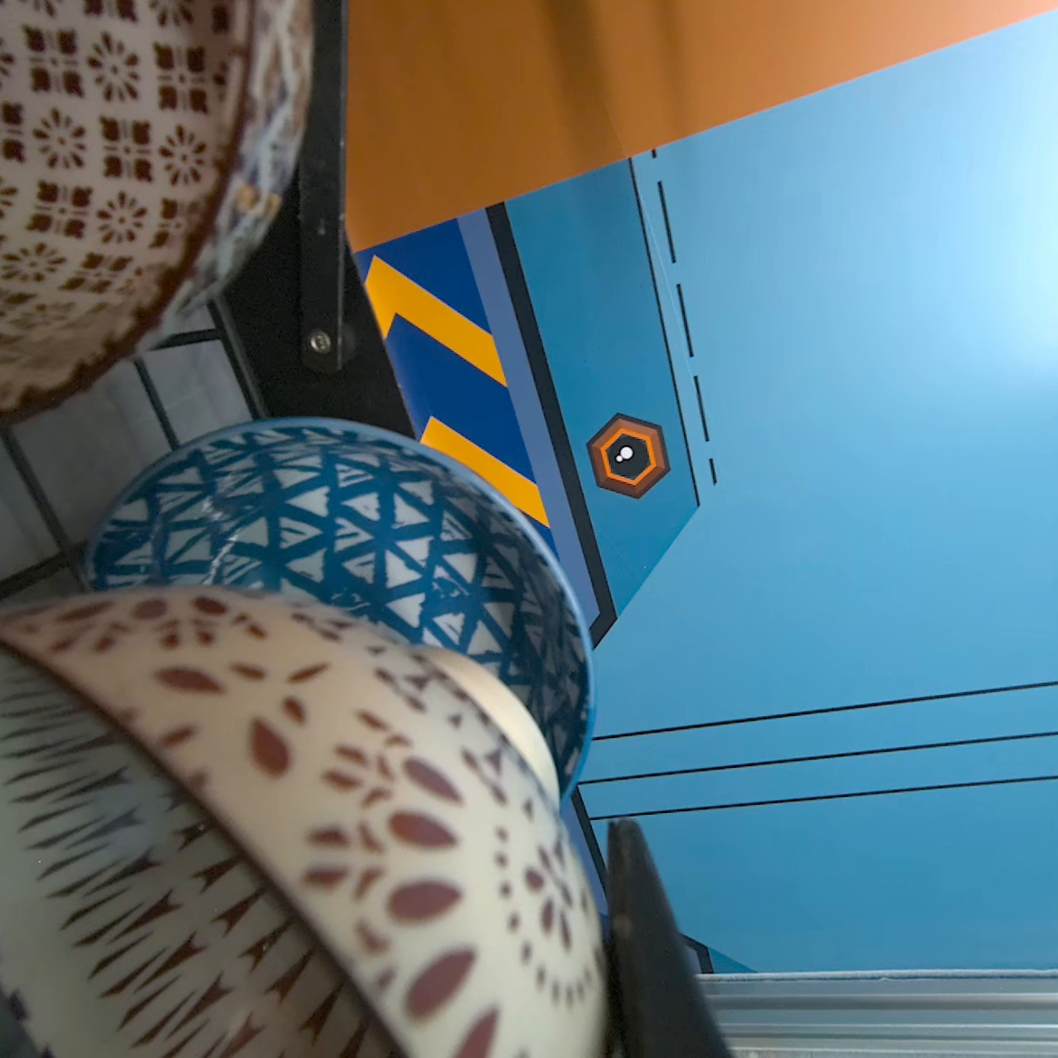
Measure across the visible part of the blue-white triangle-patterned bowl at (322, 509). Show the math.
True size ≈ 9.9 cm
Opposite edges: (148, 467), (591, 664)
Apparent size = √((591 - 148)² + (664 - 467)²) = 485 px
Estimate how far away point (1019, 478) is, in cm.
31.0
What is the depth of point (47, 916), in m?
0.092
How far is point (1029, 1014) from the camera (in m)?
0.434
